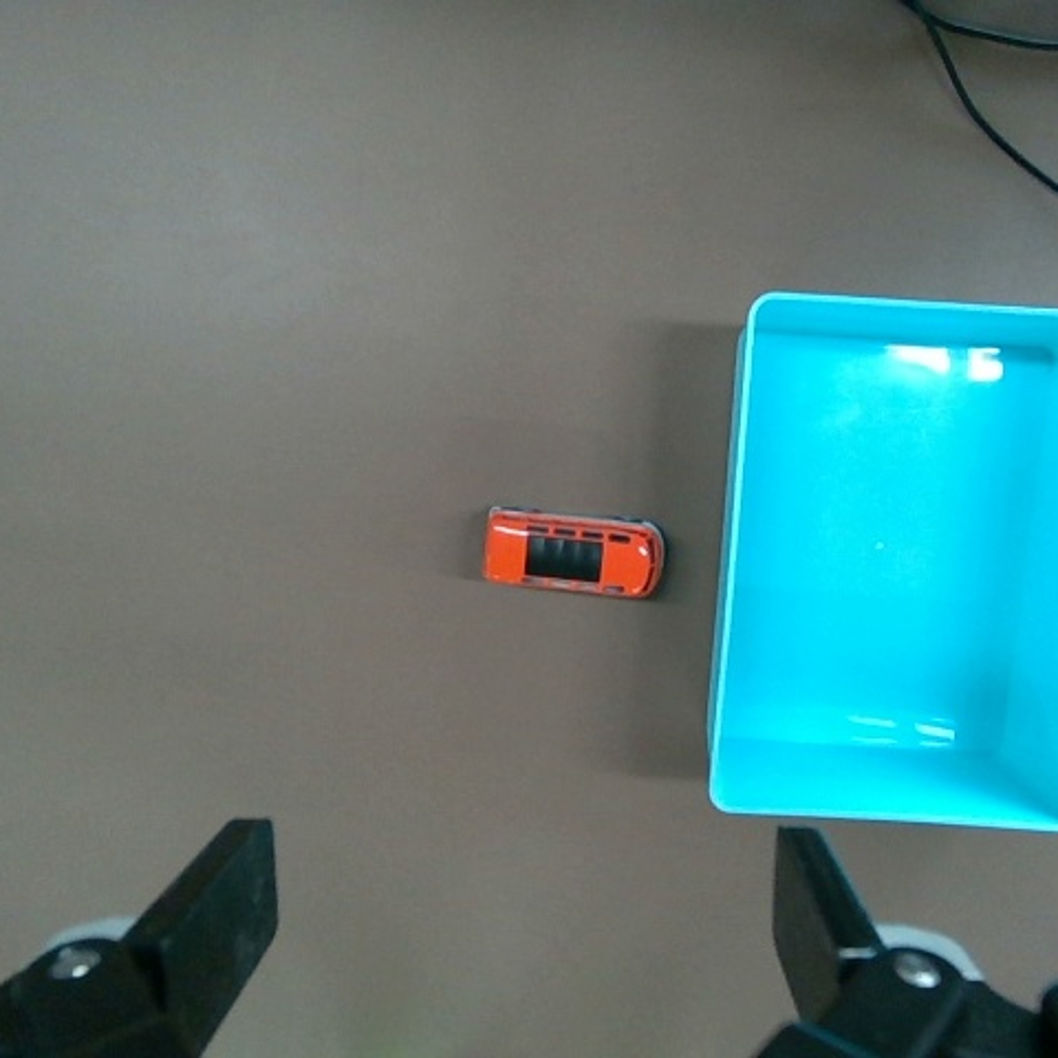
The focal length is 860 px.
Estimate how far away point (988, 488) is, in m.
0.604
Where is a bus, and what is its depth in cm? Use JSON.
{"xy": [574, 554], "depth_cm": 56.3}
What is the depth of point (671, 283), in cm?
59.2
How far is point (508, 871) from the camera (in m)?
0.656
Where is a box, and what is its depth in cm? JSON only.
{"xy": [926, 563], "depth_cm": 61.3}
